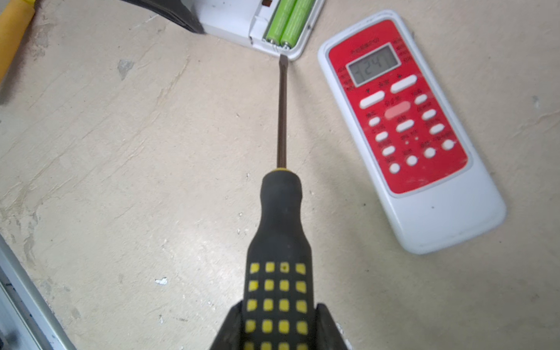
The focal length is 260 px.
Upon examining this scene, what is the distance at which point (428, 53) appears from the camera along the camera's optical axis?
16.7 cm

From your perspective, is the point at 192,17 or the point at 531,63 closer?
the point at 531,63

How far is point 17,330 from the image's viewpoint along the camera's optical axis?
0.689ft

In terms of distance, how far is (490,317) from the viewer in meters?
0.140

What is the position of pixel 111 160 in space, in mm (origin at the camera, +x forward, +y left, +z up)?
(211, 138, 11)

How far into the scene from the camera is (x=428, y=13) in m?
0.171

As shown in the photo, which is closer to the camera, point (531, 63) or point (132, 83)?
point (531, 63)

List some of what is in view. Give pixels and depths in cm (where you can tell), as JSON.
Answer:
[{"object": "red remote", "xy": [407, 127], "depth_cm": 14.5}, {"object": "screwdriver", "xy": [280, 235]}]

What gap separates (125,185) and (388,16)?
0.217 m

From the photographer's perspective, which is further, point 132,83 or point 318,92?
point 132,83

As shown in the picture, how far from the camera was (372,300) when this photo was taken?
0.153 metres

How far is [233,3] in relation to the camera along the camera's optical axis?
18.6 centimetres

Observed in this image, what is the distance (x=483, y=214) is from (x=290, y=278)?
0.114 metres

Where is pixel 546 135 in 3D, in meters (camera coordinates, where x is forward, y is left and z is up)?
(0.146, -0.148, 0.021)

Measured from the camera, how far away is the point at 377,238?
0.517 ft

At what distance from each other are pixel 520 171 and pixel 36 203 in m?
0.354

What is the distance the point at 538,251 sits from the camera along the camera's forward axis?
139mm

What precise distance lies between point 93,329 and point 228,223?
0.129m
